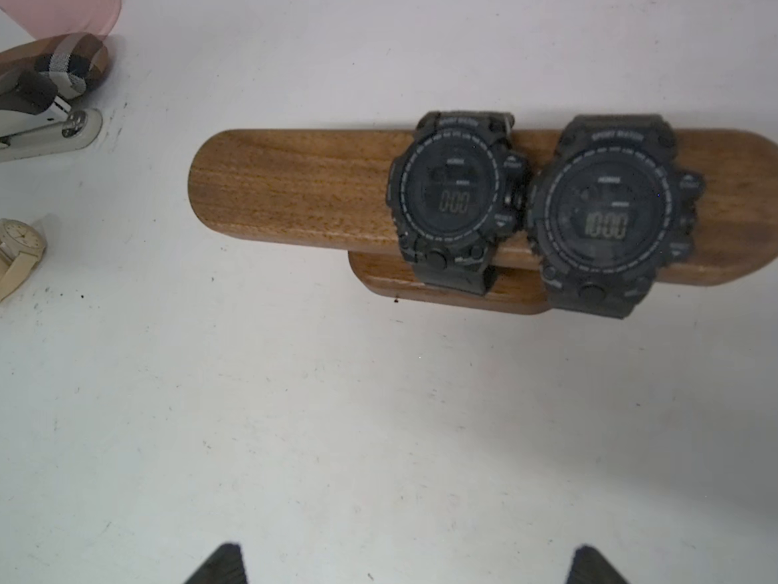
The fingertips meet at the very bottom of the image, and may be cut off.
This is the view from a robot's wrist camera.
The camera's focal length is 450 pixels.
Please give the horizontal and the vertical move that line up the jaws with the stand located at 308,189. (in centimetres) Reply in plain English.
About 4.2 centimeters left and 4.5 centimeters up.
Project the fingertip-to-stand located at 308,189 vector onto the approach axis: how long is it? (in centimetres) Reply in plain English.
14.2 centimeters more.
